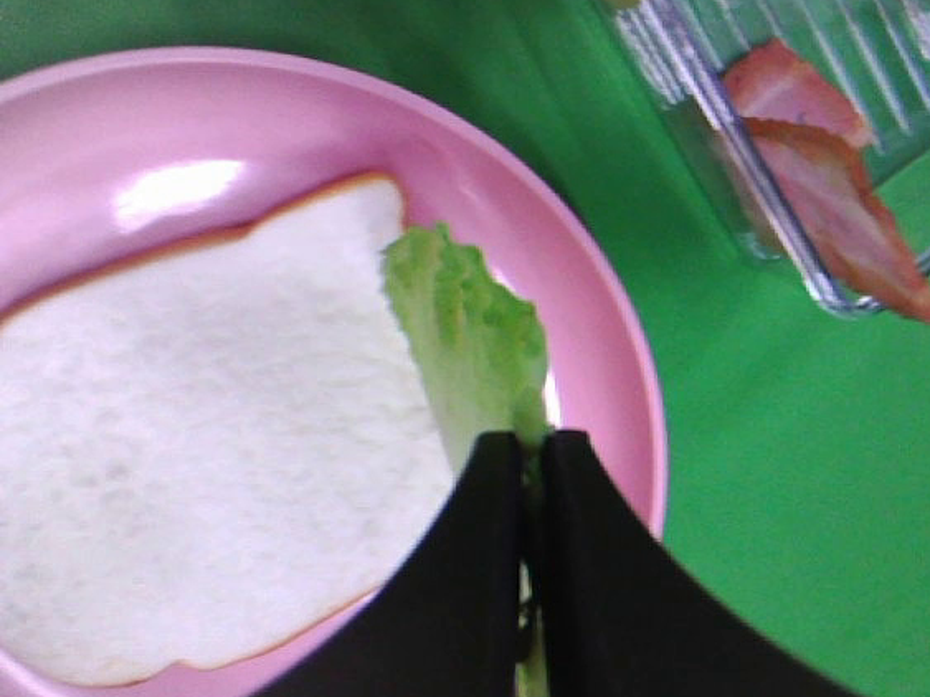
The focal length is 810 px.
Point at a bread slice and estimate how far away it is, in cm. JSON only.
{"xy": [225, 464], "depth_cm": 19.0}
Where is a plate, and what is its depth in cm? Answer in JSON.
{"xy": [222, 131], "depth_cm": 19.4}
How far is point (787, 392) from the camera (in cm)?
25.8
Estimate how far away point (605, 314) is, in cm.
21.1
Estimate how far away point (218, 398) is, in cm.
18.8
